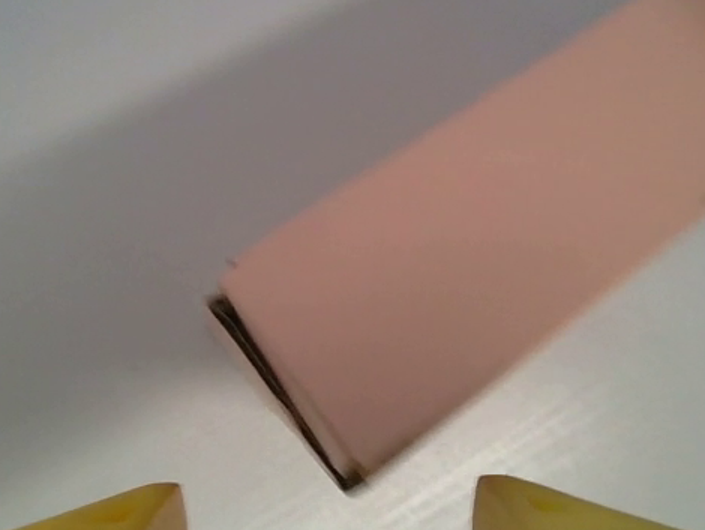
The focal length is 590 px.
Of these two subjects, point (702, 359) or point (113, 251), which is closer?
point (113, 251)

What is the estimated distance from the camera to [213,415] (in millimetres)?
188

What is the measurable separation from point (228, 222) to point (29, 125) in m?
0.070

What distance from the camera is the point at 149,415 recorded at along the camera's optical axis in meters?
0.182

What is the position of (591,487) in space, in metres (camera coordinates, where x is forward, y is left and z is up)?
(0.225, -0.090, -0.084)

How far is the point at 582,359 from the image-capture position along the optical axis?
229mm

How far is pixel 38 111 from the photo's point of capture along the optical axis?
0.183 metres

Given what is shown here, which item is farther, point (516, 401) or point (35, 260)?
point (516, 401)

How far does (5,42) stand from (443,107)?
0.495 feet

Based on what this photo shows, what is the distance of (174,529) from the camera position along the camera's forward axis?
0.280 feet

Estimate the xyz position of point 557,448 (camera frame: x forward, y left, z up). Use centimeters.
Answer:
(22.2, -7.6, -6.9)

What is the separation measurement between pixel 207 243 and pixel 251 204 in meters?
0.020

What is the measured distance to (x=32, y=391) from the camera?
0.173 metres

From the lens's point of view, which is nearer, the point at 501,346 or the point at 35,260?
the point at 501,346

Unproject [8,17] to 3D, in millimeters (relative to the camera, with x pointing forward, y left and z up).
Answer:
(183, 110, 80)

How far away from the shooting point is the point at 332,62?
21.3 centimetres

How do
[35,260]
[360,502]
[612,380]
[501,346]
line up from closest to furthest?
[501,346], [35,260], [360,502], [612,380]

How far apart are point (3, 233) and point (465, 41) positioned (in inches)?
6.97

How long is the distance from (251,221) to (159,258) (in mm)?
33

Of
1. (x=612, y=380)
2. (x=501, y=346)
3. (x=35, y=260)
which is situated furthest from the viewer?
(x=612, y=380)

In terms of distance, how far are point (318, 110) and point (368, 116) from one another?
0.72 inches

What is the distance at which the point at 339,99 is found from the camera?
213mm

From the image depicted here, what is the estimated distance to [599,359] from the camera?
231 mm
